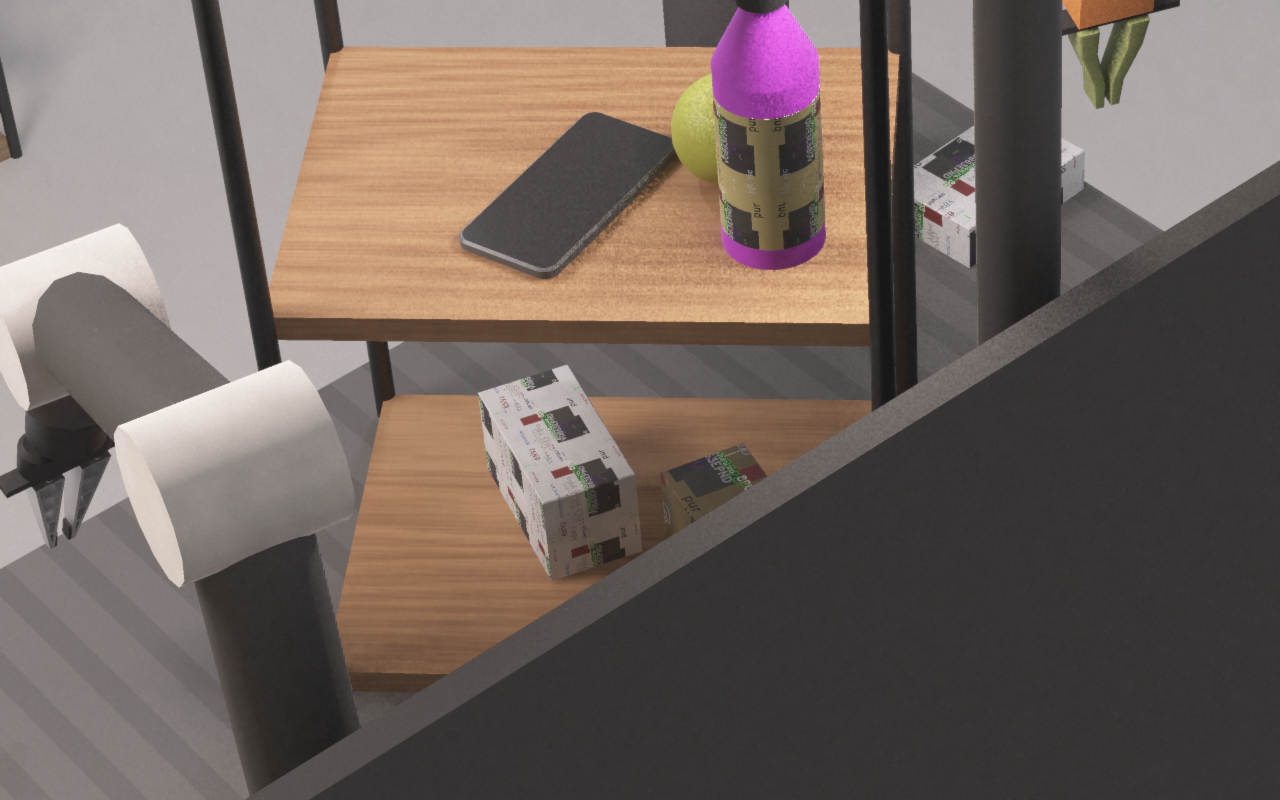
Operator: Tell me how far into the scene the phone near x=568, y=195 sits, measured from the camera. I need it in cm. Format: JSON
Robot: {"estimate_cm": 216}
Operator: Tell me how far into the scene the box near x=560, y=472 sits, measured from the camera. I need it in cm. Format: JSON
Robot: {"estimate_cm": 233}
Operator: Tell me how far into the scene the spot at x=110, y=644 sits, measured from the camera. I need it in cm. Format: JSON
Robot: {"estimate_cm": 237}
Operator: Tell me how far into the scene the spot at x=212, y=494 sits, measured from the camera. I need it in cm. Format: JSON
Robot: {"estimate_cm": 168}
